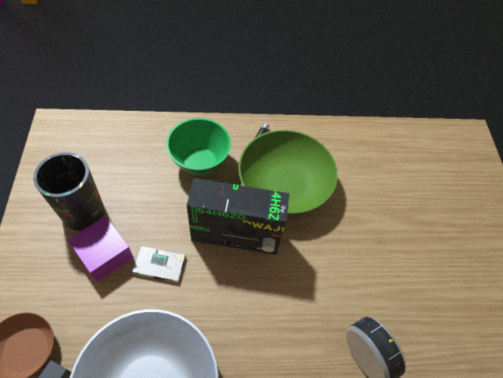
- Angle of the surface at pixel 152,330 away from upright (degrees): 51°
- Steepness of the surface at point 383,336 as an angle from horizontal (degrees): 11°
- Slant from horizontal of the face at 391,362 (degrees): 31°
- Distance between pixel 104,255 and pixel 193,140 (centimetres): 25.9 cm
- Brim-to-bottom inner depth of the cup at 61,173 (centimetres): 10.9 cm
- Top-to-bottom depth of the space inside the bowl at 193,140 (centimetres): 5.2 cm
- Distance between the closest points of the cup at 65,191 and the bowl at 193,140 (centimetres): 12.3 cm
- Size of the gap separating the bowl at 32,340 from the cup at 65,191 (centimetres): 14.0 cm
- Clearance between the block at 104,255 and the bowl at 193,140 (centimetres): 13.7 cm
